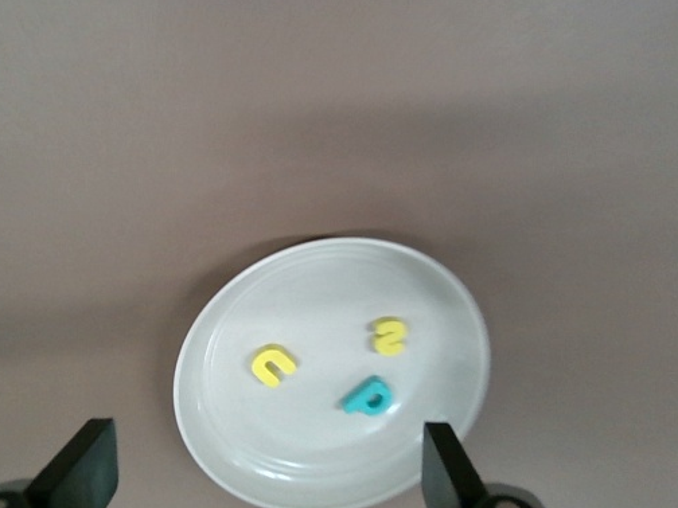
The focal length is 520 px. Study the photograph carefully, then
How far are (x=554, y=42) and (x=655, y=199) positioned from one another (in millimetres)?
131

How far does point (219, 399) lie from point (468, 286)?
6.98 inches

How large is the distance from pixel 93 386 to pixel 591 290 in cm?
33.7

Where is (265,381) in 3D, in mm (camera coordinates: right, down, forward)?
(-47, 81, 330)

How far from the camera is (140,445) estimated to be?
0.339 metres

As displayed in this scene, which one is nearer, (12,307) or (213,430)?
(12,307)

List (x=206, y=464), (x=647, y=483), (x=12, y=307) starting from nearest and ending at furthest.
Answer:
(x=12, y=307) < (x=206, y=464) < (x=647, y=483)

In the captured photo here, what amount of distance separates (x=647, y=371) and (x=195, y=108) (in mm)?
375

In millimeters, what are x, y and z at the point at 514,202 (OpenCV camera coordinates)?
(111, -33, 335)

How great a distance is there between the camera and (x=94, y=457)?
0.434ft

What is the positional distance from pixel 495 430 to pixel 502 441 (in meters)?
0.012

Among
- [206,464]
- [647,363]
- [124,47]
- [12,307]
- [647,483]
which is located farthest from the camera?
[647,483]

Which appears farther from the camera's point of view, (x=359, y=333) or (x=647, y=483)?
(x=647, y=483)

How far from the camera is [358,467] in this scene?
14.56 inches

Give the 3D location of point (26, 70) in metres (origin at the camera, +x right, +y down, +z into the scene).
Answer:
(-0.160, -0.094, 0.253)

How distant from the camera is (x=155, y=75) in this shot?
0.267 m

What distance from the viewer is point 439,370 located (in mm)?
356

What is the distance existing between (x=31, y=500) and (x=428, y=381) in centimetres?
28.2

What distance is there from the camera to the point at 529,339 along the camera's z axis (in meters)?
0.373

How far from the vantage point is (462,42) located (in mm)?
294

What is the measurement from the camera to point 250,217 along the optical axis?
303 mm

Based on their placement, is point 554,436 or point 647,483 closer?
point 554,436

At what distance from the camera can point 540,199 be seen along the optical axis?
0.338m
